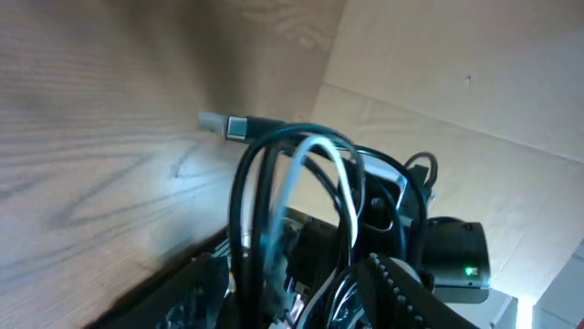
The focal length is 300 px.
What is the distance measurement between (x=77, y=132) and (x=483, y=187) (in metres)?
0.89

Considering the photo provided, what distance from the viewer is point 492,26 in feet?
2.36

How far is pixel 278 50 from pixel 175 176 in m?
0.29

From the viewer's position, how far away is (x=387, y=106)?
32.71 inches

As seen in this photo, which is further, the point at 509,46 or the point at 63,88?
the point at 509,46

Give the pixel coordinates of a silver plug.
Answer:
(224, 125)

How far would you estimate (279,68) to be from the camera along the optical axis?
563 mm

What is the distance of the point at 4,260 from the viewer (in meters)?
0.23

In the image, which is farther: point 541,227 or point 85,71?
point 541,227

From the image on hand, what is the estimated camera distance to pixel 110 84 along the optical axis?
25.5 cm

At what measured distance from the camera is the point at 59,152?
0.23 metres

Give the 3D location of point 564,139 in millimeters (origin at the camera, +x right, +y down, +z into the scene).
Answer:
(666, -63, 723)

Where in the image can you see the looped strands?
(301, 174)

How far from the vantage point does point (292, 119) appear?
2.446 ft

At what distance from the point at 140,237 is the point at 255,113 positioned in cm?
27.5

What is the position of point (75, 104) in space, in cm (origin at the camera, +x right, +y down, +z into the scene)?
(-17.4, -4.8, 23.3)

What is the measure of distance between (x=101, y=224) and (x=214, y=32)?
0.25 meters

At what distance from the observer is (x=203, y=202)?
0.48m

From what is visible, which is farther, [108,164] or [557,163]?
[557,163]
